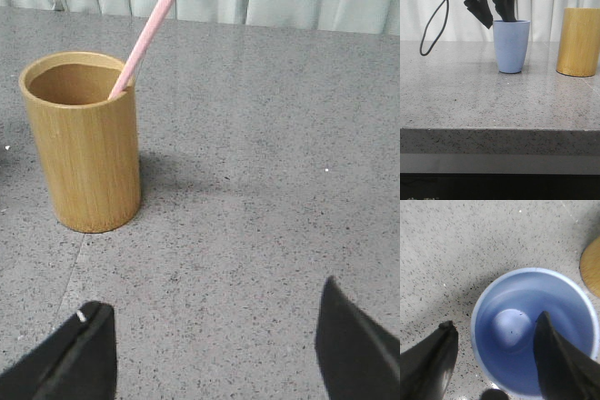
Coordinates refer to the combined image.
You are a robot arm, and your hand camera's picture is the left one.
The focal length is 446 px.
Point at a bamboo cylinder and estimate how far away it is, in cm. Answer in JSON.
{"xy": [86, 145], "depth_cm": 32.7}
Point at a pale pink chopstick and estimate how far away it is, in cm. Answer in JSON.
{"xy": [143, 43], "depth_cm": 29.1}
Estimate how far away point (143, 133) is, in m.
0.503
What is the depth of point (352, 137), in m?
0.515
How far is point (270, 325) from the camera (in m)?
0.343
